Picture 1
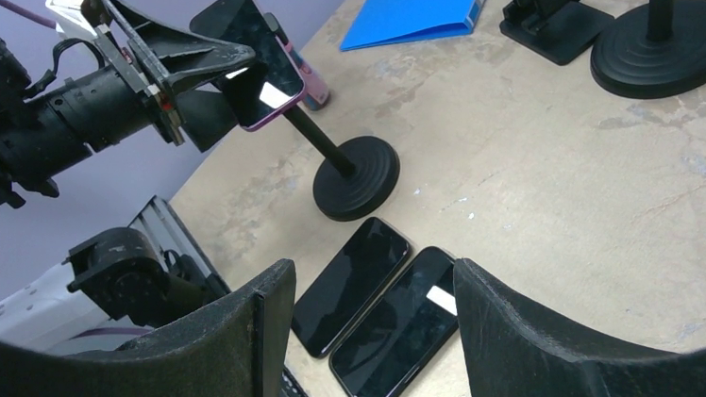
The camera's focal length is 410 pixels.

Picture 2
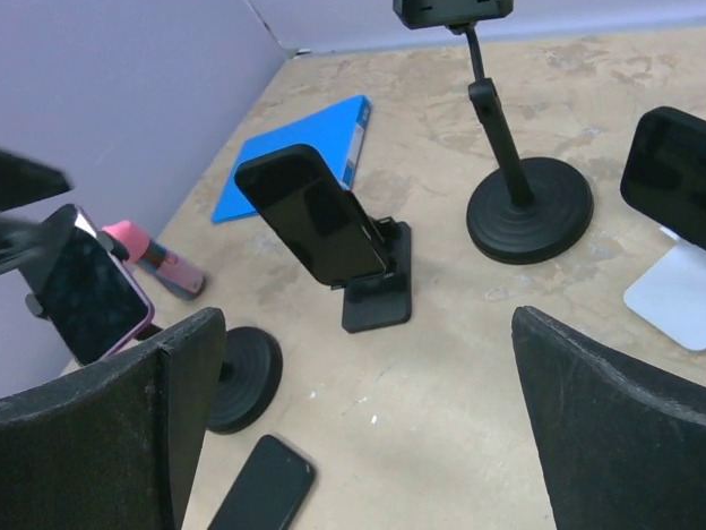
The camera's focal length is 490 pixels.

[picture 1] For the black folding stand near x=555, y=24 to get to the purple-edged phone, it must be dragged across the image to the left.
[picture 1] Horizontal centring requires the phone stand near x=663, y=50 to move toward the left.
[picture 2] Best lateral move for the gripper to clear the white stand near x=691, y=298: left.
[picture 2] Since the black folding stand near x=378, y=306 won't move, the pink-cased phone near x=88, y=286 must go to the right in the image to meet it.
